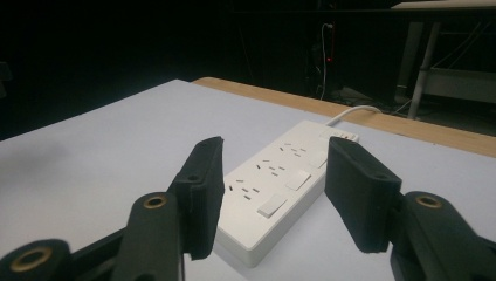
- What's the grasp width for the power strip at (274, 185)?
[A] 8.8 centimetres
[B] 4.6 centimetres
- [A]
- Depth of the power strip at (274, 185) from the viewer?
[A] 75.2 centimetres
[B] 44.5 centimetres
[C] 26.4 centimetres
[D] 127.1 centimetres
- [C]
